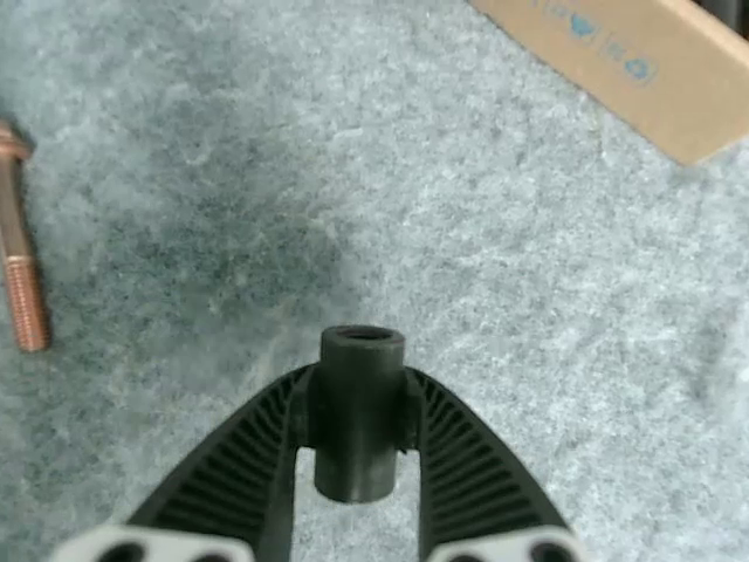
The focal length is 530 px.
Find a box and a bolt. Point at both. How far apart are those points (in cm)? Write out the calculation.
Box: at (632, 60), depth ≈ 16.7 cm
Bolt: at (21, 251), depth ≈ 16.9 cm
Gap in the image plane ≈ 20.3 cm
Depth gap = 16.9 - 16.7 = 0.2 cm
Distance = √(gap in the image plane² + depth gap²) = √(20.3² + 0.2²) = 20.3 cm
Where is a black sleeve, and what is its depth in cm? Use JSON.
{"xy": [361, 425], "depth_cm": 11.2}
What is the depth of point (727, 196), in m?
0.190
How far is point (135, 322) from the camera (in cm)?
17.2
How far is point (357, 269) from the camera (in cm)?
17.9
